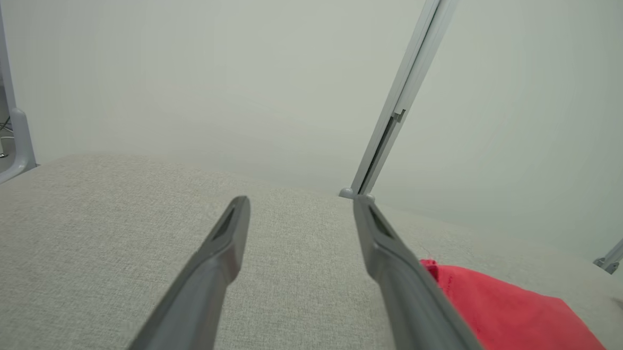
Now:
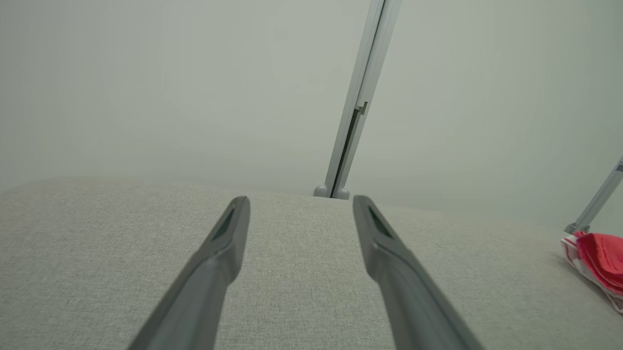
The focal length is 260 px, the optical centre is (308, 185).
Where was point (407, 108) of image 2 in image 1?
[445, 120]
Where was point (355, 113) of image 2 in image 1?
[391, 120]
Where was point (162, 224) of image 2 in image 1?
[207, 207]
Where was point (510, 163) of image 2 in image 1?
[544, 187]
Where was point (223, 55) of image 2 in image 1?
[270, 51]
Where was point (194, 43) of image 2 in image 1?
[243, 36]
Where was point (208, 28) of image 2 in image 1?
[258, 23]
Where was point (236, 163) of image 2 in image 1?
[267, 157]
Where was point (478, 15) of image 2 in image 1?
[530, 33]
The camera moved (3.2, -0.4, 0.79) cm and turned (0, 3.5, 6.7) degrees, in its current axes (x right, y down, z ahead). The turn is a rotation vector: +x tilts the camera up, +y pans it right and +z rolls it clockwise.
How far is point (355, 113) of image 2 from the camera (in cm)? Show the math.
Match in image 1: (391, 120)
Lens distortion: small
Without the rotation = (391, 120) rotated by (0, -3.5, -6.7) degrees = (366, 113)
Parallax in x = 366 − 355 = 11 px
Pixels from centre = 366 − 308 = 58 px
Depth = (focal length × move right − pixels from centre × move ahead) / parallax = (260 × 3.2 − 58 × 0.79) / 11 = (832 − 45.82) / 11 = 786.18 / 11 = 71.5 cm
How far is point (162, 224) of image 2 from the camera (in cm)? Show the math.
Match in image 1: (207, 207)
Lens distortion: small
Without the rotation = (207, 207) rotated by (0, -3.5, -6.7) degrees = (192, 220)
Parallax in x = 192 − 162 = 30 px
Pixels from centre = 192 − 308 = -116 px
Depth = (focal length × move right − pixels from centre × move ahead) / parallax = (260 × 3.2 − (-116) × 0.79) / 30 = (832 − (-91.64)) / 30 = 923.64 / 30 = 30.8 cm
